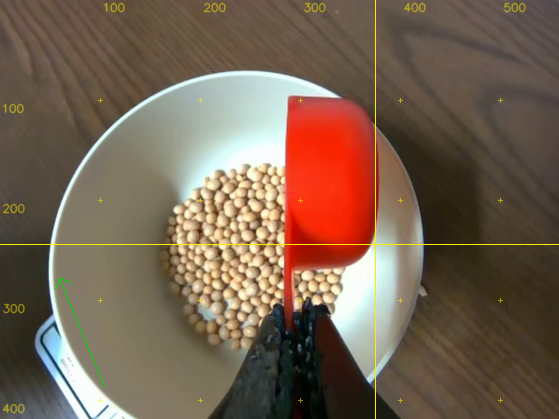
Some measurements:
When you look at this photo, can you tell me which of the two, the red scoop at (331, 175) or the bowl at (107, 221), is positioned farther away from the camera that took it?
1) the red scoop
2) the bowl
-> 2)
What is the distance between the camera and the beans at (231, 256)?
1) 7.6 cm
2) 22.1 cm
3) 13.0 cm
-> 2)
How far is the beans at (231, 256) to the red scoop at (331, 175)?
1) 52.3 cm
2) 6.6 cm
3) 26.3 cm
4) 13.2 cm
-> 4)
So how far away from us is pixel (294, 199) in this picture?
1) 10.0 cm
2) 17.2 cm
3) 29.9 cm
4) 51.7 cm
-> 1)
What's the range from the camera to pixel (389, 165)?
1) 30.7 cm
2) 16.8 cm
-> 2)
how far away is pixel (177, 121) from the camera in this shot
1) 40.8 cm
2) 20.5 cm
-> 2)
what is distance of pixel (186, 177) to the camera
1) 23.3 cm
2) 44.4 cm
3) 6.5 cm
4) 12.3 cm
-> 1)
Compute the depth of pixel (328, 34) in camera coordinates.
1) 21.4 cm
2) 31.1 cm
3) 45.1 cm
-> 2)
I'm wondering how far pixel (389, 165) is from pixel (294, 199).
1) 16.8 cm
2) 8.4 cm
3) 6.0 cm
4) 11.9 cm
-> 2)
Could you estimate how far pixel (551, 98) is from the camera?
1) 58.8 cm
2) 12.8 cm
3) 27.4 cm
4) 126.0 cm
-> 3)
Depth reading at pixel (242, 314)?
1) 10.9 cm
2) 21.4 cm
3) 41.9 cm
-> 2)
